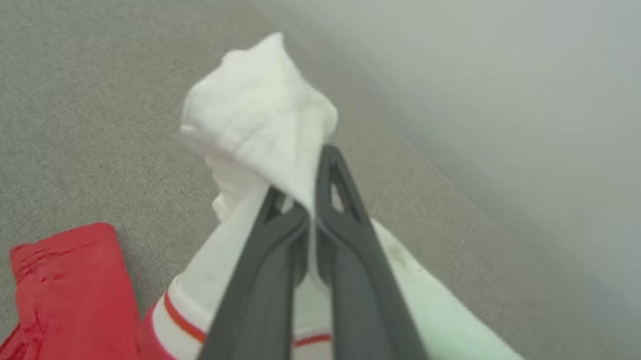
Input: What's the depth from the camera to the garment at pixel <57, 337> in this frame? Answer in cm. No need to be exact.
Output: It's 26 cm away.
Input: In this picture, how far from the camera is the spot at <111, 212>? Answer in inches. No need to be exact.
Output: Depth: 12 in.
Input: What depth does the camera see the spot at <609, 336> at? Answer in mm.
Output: Roughly 381 mm from the viewpoint.
